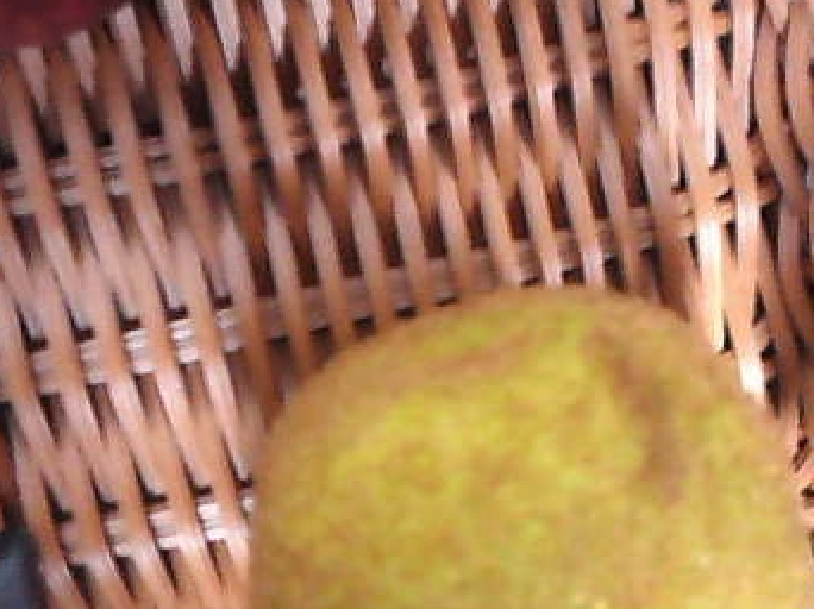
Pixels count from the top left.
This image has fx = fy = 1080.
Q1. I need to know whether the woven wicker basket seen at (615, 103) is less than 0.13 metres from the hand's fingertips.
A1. yes

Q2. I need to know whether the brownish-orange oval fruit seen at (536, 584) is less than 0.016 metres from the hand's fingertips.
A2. no

